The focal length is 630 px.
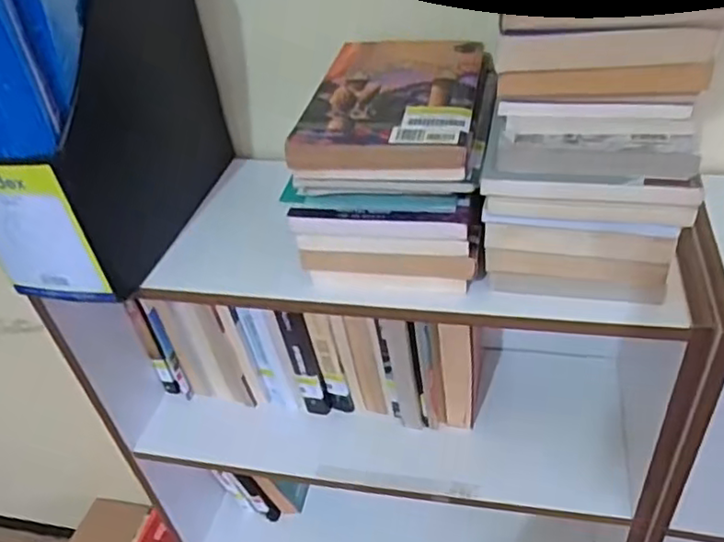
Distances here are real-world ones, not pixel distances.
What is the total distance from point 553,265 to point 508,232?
48mm

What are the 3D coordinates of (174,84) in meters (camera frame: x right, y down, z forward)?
(-0.182, -0.182, 0.625)

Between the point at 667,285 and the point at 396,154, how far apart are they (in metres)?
0.248

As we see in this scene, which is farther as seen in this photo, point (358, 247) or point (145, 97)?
point (145, 97)

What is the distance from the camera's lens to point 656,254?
0.466 metres

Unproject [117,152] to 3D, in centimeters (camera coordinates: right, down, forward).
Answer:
(-21.0, -10.2, 55.3)

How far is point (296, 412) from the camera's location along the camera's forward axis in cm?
84.5

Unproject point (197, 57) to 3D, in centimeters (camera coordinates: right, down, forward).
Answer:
(-17.0, -22.1, 66.2)

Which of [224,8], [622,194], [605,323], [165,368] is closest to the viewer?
[622,194]

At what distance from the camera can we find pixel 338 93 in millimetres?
530

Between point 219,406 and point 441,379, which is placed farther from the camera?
point 219,406

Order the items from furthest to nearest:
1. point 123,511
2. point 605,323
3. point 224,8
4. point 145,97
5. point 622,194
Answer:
point 123,511
point 224,8
point 145,97
point 605,323
point 622,194

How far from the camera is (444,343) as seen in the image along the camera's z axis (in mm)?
684

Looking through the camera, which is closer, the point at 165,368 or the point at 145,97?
the point at 145,97

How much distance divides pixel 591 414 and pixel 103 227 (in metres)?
0.583

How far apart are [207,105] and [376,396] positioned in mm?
397

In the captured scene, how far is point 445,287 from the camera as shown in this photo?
54.3 centimetres

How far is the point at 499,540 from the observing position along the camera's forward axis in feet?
3.575

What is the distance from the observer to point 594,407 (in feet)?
2.495

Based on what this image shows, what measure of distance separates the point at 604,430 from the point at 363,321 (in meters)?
0.317

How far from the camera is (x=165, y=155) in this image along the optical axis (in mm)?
633

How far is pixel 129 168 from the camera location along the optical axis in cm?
57.6
